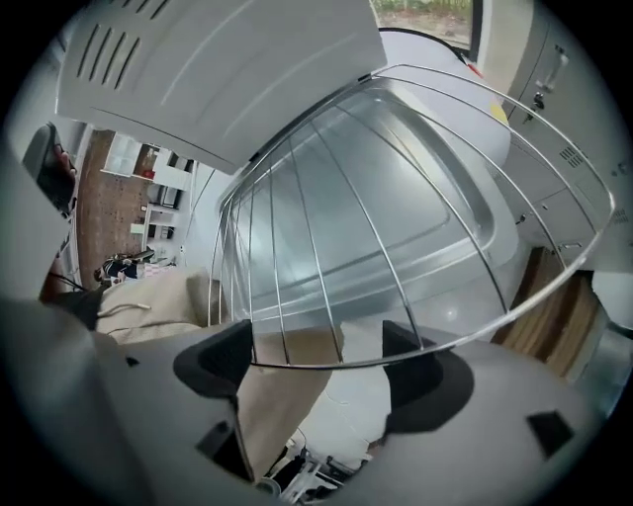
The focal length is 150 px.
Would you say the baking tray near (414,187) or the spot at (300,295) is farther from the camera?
spot at (300,295)

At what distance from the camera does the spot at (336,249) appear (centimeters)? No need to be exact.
13

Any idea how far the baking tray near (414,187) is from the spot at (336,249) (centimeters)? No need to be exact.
8

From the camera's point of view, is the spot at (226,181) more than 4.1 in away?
Yes

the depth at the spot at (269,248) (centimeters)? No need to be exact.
17

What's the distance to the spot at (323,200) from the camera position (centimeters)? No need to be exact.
14

